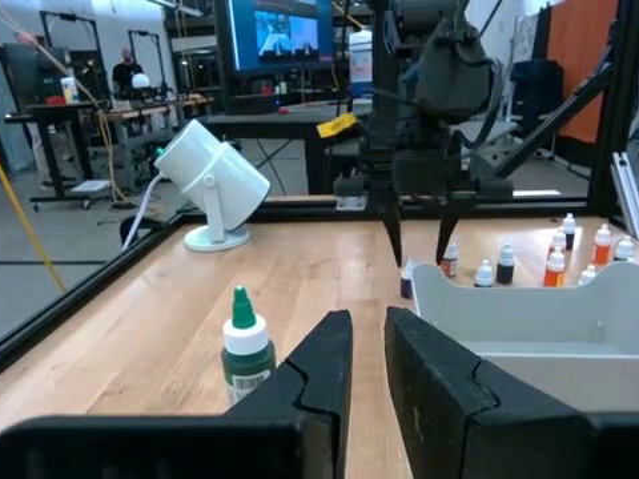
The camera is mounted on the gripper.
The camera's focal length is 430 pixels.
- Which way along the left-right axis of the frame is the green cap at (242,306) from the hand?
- left
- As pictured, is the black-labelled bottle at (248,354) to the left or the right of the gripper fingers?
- left
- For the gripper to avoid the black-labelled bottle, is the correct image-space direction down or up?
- up
